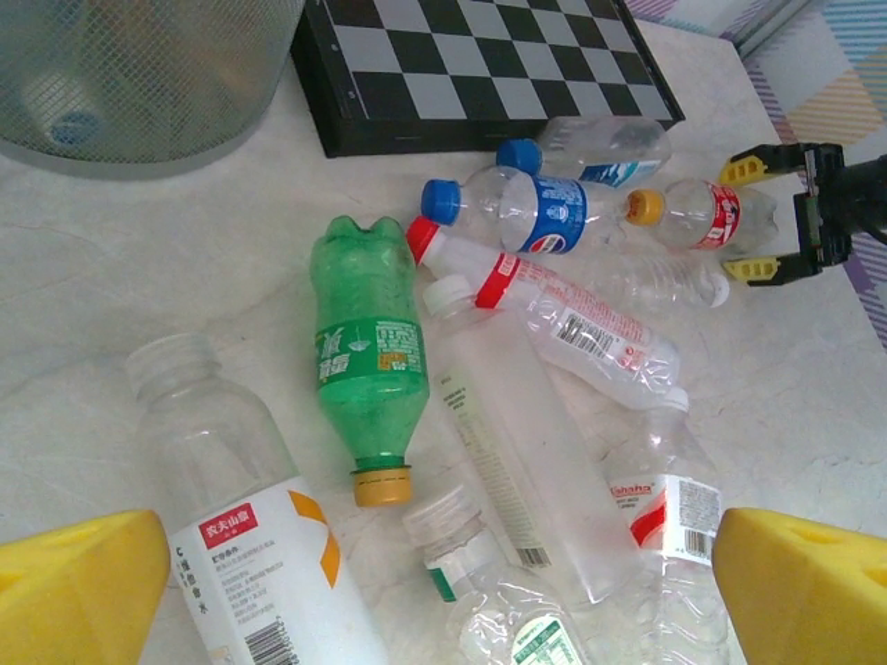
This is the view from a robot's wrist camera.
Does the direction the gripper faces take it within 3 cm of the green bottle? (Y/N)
N

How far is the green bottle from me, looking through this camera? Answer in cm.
~27.9 cm

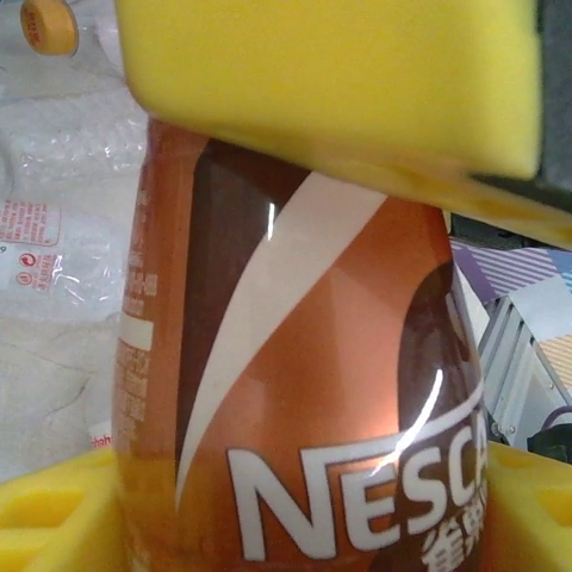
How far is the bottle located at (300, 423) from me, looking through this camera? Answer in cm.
~5.6 cm

